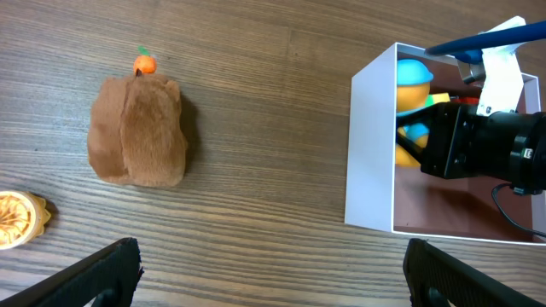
Does the brown plush toy appear on the left or right relative to the tool tip?
Answer:
Left.
If we only count the gripper's forward direction, how far is the brown plush toy from the fingertips?
Answer:
About 5.1in.
